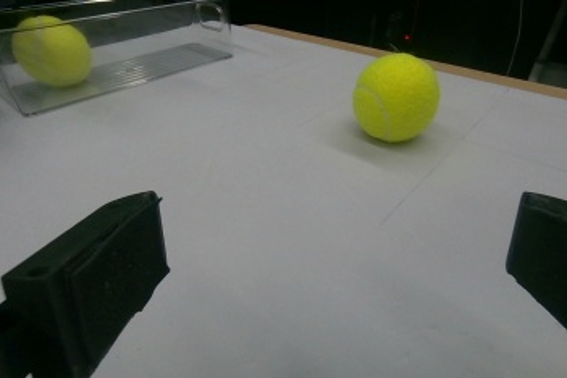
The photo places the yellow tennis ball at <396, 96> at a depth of 245 millimeters.
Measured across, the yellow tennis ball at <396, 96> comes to 62 millimeters.
